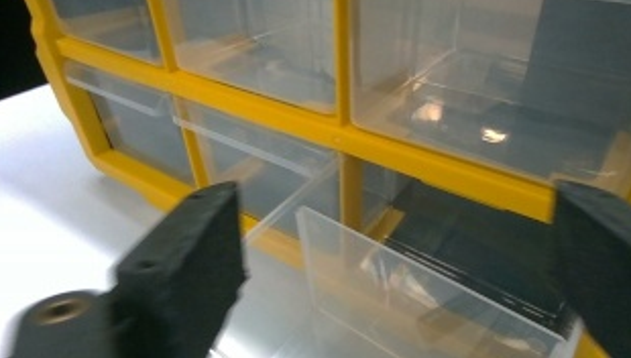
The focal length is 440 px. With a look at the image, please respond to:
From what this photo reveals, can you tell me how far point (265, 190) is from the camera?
279mm

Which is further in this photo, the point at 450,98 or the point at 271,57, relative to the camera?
the point at 271,57

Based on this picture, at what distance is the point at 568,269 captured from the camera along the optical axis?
0.295 feet

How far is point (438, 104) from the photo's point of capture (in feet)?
0.558

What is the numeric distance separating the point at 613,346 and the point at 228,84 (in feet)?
0.693

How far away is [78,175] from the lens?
401 millimetres

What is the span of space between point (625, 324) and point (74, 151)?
46.0cm

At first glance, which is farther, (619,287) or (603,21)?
(603,21)

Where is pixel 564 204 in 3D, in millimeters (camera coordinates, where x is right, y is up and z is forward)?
(54, -5, 91)

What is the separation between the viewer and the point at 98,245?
328mm

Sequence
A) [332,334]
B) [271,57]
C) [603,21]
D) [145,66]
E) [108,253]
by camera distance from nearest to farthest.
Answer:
[603,21], [271,57], [332,334], [145,66], [108,253]

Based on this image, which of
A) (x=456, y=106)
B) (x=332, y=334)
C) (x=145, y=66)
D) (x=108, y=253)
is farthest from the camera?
(x=108, y=253)

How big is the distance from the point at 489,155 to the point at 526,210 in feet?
0.082

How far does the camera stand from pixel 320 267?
0.678ft

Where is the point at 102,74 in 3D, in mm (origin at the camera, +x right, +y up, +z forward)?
(-141, 70, 309)

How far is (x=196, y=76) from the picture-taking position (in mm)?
258

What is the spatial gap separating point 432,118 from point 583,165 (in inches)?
2.28

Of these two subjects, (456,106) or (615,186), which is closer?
(615,186)

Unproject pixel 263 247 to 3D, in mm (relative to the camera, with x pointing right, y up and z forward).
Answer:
(-20, -28, 182)

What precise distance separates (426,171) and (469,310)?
58 millimetres

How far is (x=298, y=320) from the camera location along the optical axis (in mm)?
258

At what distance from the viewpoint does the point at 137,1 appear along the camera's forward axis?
0.823ft

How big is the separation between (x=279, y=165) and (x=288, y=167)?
0.088 ft
